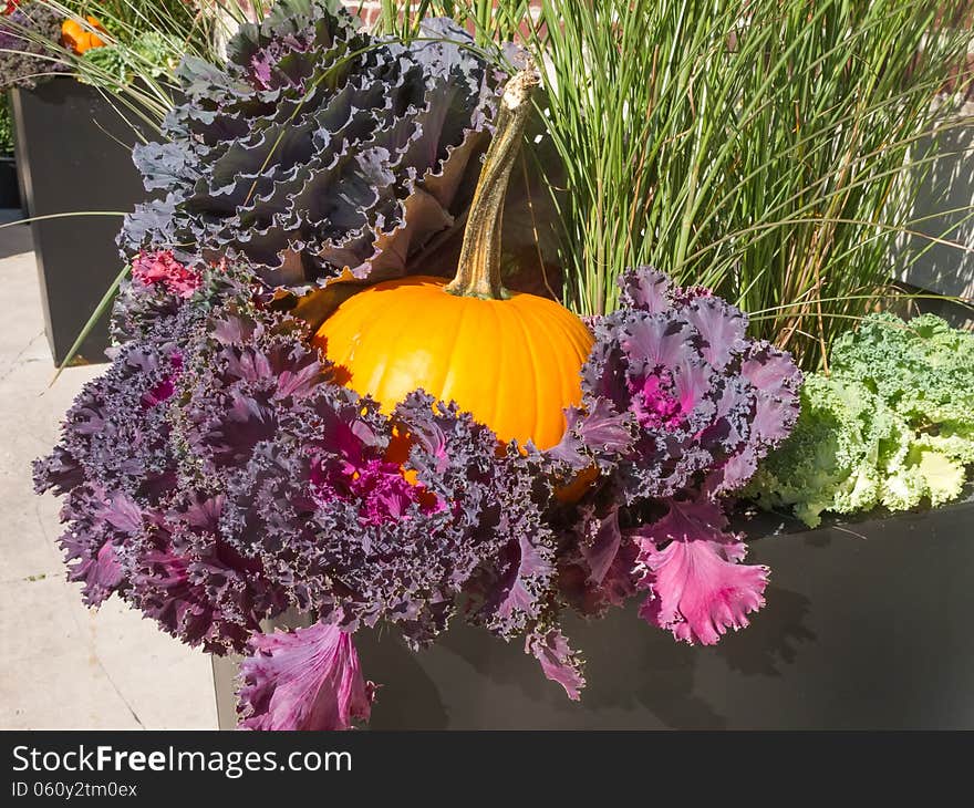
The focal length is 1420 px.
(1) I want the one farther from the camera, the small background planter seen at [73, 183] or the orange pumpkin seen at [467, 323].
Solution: The small background planter
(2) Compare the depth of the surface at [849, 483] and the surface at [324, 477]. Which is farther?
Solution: The surface at [849, 483]
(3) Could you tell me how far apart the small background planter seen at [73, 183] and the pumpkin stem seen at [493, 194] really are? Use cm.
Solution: 170 cm
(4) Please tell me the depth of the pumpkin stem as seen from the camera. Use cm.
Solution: 126 cm
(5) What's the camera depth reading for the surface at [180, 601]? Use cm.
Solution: 118 cm
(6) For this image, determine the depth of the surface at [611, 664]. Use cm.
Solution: 130 cm
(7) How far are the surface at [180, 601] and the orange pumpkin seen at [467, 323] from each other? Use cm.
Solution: 34 cm
